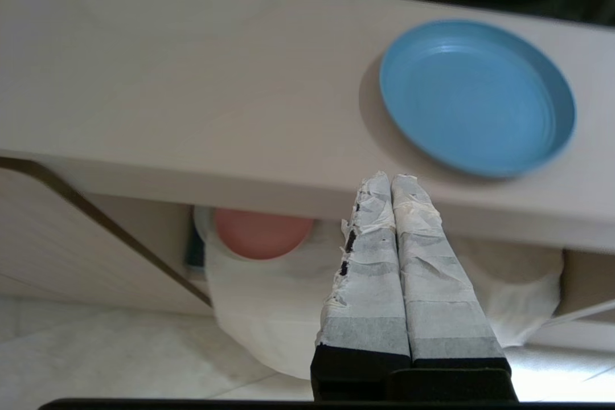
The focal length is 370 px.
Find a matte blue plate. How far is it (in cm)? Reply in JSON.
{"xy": [476, 93], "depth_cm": 39.9}
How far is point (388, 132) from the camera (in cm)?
36.8
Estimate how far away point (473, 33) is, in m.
0.415
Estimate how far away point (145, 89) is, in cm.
36.2
